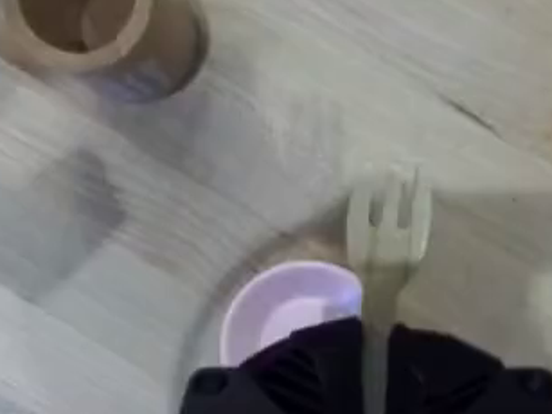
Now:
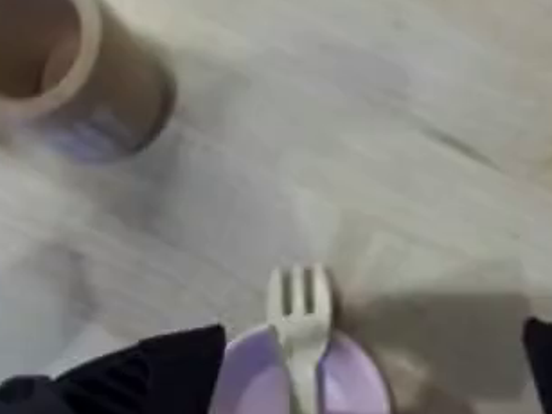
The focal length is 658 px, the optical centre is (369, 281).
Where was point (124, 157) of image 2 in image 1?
[159, 99]
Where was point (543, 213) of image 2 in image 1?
[539, 181]
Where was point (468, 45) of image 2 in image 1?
[485, 19]
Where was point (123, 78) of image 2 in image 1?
[168, 33]
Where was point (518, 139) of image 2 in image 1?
[523, 111]
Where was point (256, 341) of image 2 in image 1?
[285, 276]
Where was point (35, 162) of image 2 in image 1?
[72, 98]
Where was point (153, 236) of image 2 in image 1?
[184, 176]
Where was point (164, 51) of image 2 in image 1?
[196, 0]
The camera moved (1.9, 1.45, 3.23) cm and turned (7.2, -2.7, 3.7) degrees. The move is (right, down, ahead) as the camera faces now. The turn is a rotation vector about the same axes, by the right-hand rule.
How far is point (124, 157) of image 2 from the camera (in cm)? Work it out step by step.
In image 1: (159, 99)
Lens distortion: small
With the camera's turn undone = (159, 99) rotated by (-7.2, 2.7, -3.7) degrees = (189, 200)
Shift in x = 189 − 124 = 65 px
Pixels from centre = 189 − 369 = -180 px
Depth = (focal length × move right − pixels from centre × move ahead) / shift = (658 × 1.9 − (-180) × 3.23) / 65 = (1250.2 − (-581.4)) / 65 = 1831.6 / 65 = 28.2 cm
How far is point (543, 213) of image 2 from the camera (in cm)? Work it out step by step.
In image 1: (539, 181)
Lens distortion: small
With the camera's turn undone = (539, 181) rotated by (-7.2, 2.7, -3.7) degrees = (566, 252)
Shift in y = 252 − 213 = 39 px
Pixels from centre = 252 − 281 = -29 px
Depth = (focal length × move down − pixels from centre × move ahead) / shift = (658 × 1.45 − (-29) × 3.23) / 39 = (954.1 − (-93.67)) / 39 = 1047.77 / 39 = 26.9 cm
